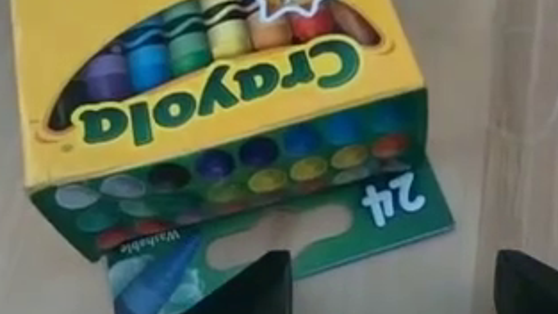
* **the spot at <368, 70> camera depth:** 0.10 m
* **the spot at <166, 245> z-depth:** 0.12 m
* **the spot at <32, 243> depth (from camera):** 0.13 m
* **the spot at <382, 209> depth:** 0.12 m
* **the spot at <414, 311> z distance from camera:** 0.11 m
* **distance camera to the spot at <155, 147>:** 0.10 m
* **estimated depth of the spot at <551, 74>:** 0.13 m
